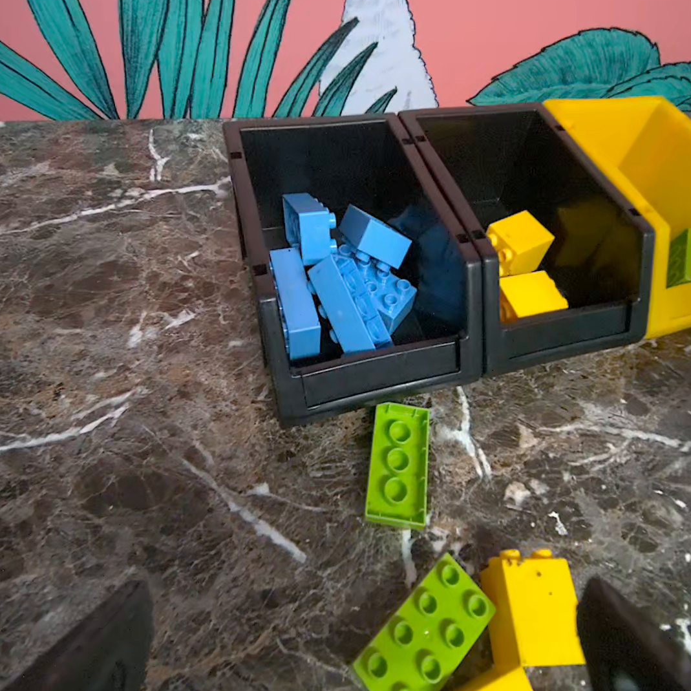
(1) If a robot misplaced the yellow lego seen at (x=529, y=587) onto the blue brick seen at (x=366, y=231)'s location, which direction in the image fixes it, right or left?
Solution: right
(2) Suppose a straight sweep across the picture passes the green brick seen at (x=417, y=649) and then the blue lego seen at (x=301, y=326). Does it end on the right or left side?
Solution: left
(3) To line the blue brick seen at (x=366, y=231) up horizontally with the yellow lego seen at (x=529, y=587) in the image, which way should it slide, left or right?
Solution: right
(4) If y coordinates were measured upward from the bottom edge of the photo, which of the green brick seen at (x=417, y=649) or the blue brick seen at (x=366, y=231) would have the larger y?
Solution: the blue brick
(5) Putting the green brick seen at (x=417, y=649) into the spot the blue lego seen at (x=301, y=326) currently occupies means moving it which way in the image, left or right?
Solution: left
